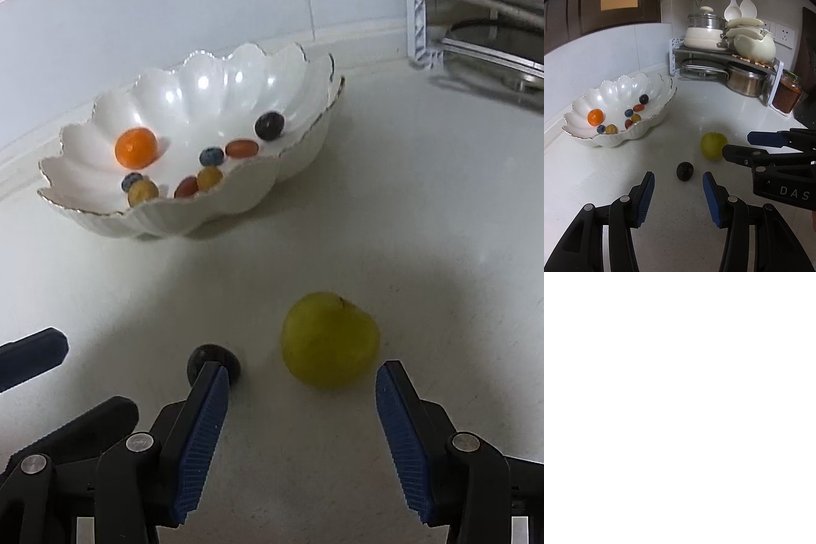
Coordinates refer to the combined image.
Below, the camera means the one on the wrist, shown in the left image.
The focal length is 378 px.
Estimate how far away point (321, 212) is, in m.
0.281
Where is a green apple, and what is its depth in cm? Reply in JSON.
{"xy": [331, 340], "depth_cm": 16.7}
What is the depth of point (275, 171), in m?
0.236
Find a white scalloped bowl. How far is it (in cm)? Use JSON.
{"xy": [236, 206], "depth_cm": 24.8}
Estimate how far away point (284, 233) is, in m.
0.273
